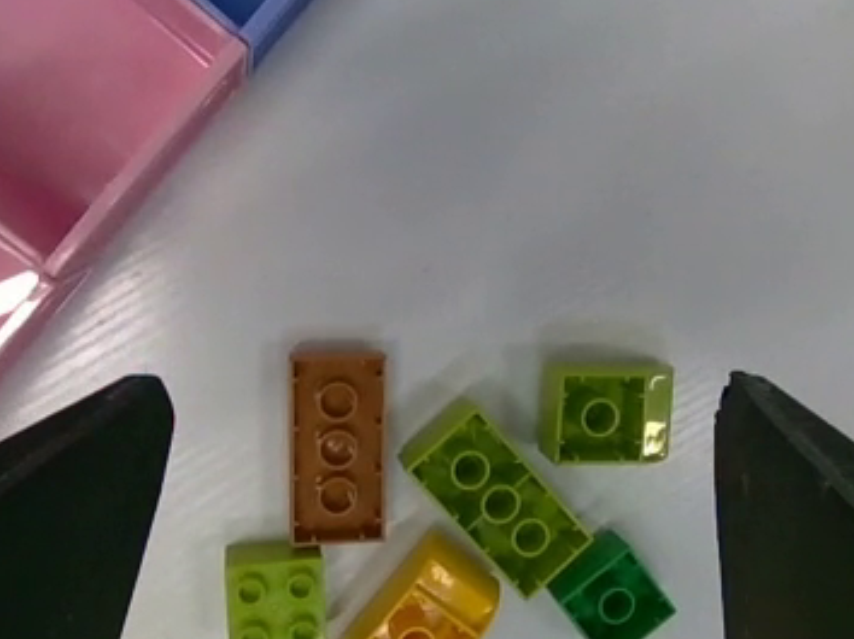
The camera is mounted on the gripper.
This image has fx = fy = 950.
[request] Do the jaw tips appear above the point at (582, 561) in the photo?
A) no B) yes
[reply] B)
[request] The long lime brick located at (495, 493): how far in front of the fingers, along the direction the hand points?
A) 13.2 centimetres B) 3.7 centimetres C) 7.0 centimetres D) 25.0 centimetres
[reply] C)
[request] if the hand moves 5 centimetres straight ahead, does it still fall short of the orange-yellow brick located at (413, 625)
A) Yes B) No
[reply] B)
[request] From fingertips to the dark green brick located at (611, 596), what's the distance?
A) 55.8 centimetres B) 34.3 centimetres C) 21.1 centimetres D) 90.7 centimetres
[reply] C)
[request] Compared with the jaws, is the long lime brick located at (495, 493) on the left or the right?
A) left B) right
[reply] B)
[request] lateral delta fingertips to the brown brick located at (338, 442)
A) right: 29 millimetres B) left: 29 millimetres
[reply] B)
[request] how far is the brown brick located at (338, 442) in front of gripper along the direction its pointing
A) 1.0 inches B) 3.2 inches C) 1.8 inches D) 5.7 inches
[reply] B)
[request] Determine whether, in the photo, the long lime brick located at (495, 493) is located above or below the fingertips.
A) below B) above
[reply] A)
